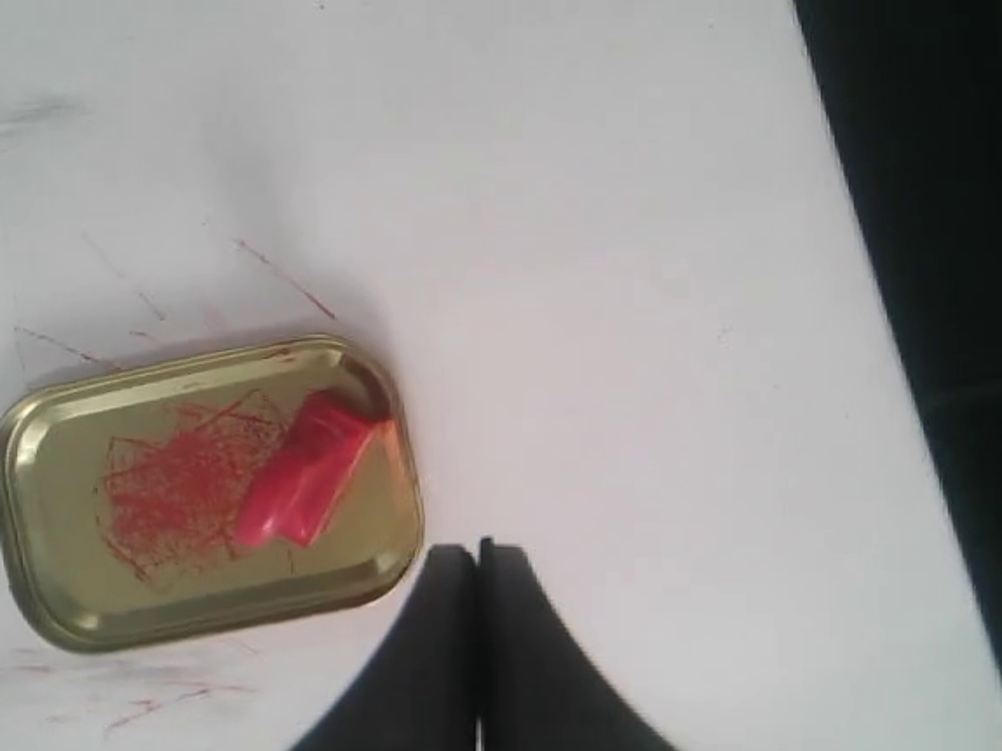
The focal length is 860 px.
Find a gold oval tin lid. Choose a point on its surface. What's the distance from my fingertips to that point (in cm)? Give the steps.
Where the fingertips would meet: pixel (475, 608), depth: about 12.0 cm
Gold oval tin lid: pixel (124, 471), depth: about 27.8 cm
Forward = object depth - fingertip depth = 27.8 - 12.0 = 15.8 cm
Right of the fingertips: about -11.1 cm
Down from the fingertips: about -0.2 cm
Distance = sqrt(forward^2 + right^2 + down^2) = sqrt(15.8^2 + (-11.1)^2 + (-0.2)^2) = 19.3 cm
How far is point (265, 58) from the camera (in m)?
0.26
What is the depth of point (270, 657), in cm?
27.8
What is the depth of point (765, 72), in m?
0.24
